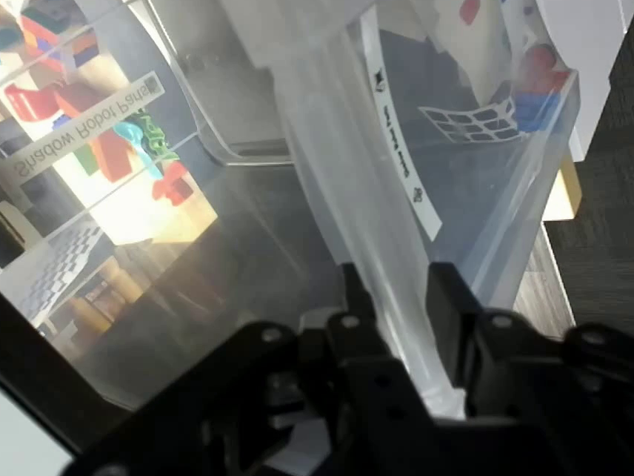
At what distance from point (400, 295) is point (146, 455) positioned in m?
0.099

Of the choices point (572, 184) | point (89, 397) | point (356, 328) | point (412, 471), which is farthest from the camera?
point (572, 184)

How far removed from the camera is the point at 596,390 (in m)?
0.117

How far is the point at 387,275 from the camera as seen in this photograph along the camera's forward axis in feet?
0.539

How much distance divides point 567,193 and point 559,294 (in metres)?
1.431

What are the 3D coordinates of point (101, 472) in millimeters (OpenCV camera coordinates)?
(-32, 35, 80)

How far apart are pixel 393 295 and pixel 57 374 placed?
0.110 metres

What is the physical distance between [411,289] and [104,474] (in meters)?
0.110

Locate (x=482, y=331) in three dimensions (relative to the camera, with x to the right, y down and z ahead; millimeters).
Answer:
(40, 23, 131)

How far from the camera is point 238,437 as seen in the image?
0.113 metres

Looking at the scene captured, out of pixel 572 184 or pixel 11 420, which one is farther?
pixel 572 184

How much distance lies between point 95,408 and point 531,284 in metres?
1.813

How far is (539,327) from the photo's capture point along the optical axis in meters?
1.916

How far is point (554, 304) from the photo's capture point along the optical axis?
5.965 ft

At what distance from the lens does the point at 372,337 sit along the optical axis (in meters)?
0.122

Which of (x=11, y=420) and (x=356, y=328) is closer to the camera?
(x=356, y=328)

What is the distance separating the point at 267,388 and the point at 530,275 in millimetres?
1820

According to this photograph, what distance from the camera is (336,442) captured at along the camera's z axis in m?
0.104

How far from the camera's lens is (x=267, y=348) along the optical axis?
114 millimetres

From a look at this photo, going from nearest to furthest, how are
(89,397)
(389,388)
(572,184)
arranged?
(389,388) → (89,397) → (572,184)

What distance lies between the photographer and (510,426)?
0.097 m

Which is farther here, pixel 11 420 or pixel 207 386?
pixel 11 420

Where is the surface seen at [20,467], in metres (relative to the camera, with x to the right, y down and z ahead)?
(-0.095, 0.073, 0.170)
